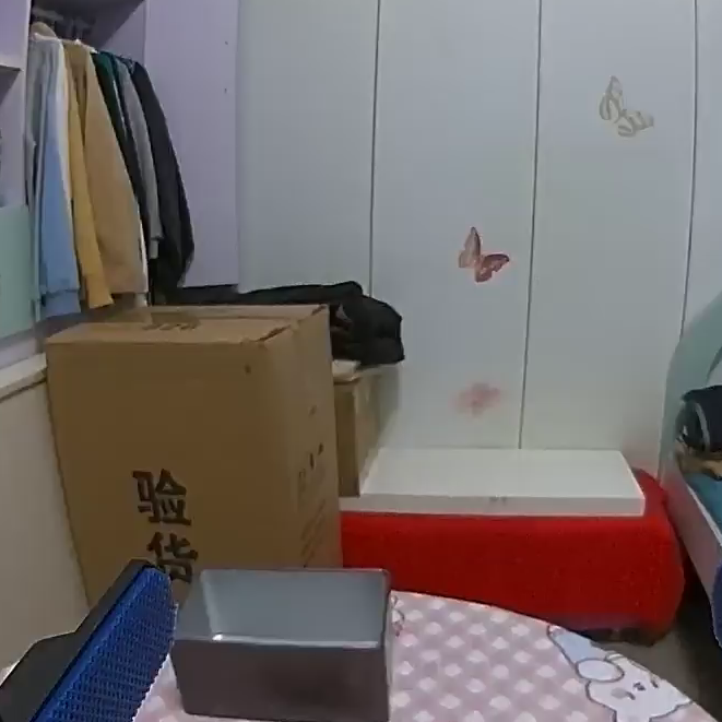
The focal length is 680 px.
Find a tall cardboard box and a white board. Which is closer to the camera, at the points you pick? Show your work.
Tall cardboard box: pixel (196, 451), depth ≈ 105.6 cm
White board: pixel (457, 82), depth ≈ 156.8 cm
Comparison: 105.6 < 156.8
Answer: tall cardboard box
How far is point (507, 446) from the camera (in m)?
1.805
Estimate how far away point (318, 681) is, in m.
0.399
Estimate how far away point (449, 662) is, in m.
0.479
